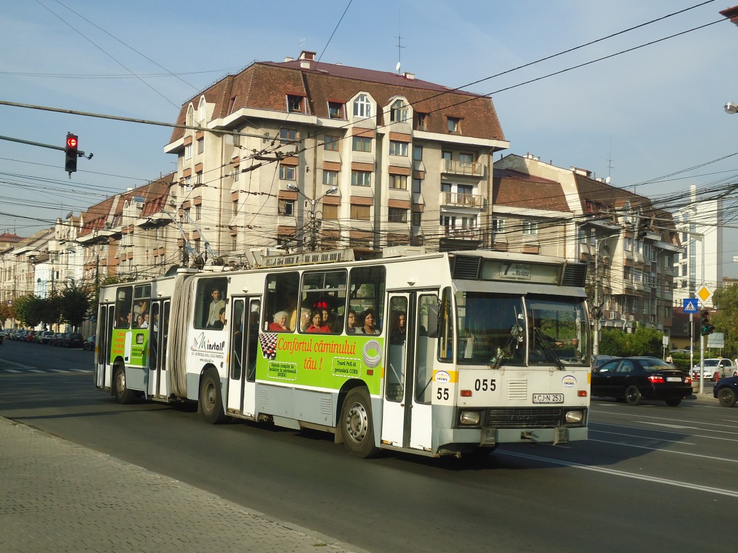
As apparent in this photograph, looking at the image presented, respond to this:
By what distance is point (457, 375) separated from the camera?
414 inches

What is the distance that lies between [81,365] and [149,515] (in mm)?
37963

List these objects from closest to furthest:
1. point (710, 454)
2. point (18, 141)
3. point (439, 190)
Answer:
point (710, 454)
point (18, 141)
point (439, 190)

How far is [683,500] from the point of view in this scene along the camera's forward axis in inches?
368

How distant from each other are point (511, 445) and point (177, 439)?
18.4ft

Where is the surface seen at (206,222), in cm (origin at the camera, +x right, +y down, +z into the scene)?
(-1123, -373, 5832)

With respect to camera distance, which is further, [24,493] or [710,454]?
[710,454]

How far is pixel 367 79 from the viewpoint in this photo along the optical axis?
6413 cm

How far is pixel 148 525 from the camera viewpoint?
278 inches

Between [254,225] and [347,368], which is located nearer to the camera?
[347,368]

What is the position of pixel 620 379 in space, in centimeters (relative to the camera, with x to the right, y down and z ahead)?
(853, 350, 2862)

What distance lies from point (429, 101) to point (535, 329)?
177ft

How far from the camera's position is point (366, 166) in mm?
59595

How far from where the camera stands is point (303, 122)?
5790cm

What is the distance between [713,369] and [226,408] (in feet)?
162

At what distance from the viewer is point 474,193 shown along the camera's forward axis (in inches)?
2581

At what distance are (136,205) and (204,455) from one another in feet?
214

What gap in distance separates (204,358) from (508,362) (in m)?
8.06

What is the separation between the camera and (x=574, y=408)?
11.3 metres

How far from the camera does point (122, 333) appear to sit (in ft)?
70.1

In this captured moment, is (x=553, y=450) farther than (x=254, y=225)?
No

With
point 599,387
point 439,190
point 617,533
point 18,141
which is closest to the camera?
point 617,533

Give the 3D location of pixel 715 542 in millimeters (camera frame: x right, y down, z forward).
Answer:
(3032, 2330, 7384)
